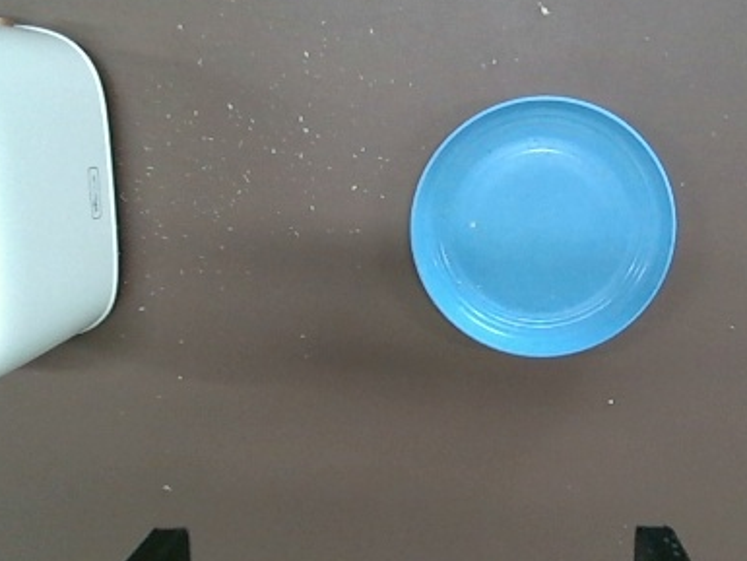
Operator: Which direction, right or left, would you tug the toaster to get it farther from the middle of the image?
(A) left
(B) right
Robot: A
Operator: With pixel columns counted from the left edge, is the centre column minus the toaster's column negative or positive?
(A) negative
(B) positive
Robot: B
